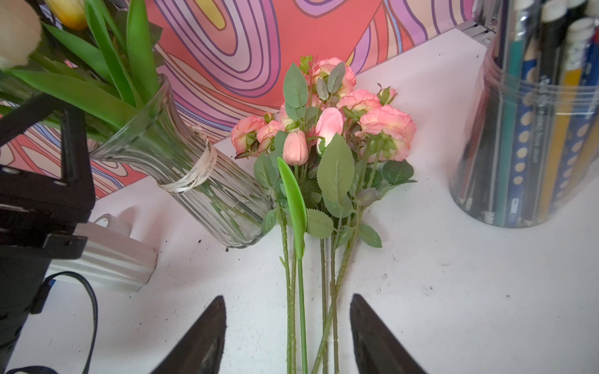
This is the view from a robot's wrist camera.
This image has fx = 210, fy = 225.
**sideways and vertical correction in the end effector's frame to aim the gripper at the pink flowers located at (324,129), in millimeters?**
Go 45 millimeters to the right and 25 millimeters up.

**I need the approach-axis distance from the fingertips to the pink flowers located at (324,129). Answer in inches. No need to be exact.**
9 inches.

